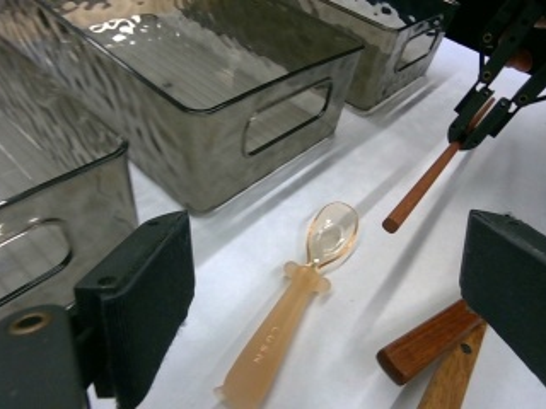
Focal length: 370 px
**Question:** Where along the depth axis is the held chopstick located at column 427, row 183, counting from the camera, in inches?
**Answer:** 8.0

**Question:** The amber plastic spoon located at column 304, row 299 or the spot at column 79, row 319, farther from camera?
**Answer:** amber plastic spoon located at column 304, row 299

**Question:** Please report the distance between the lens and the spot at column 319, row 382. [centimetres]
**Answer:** 17.2

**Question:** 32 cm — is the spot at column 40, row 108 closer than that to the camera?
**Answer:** Yes

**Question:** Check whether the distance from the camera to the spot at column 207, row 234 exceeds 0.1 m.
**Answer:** Yes

